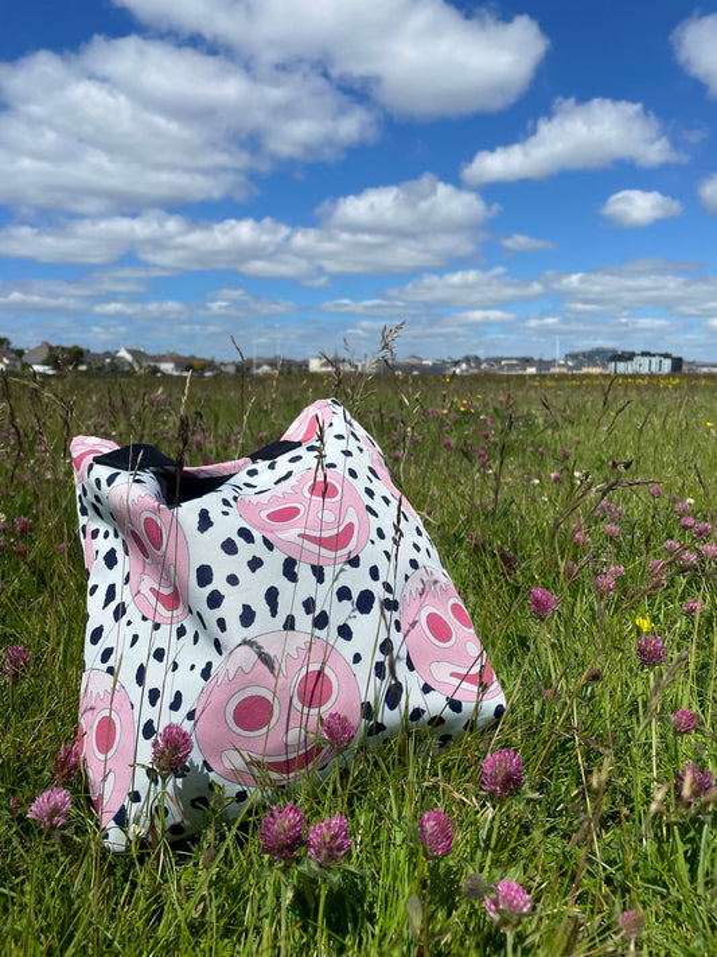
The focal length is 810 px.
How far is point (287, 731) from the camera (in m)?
0.53
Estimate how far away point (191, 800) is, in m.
0.52
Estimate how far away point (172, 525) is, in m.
0.55
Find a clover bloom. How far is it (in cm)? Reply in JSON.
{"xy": [281, 832], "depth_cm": 44.1}
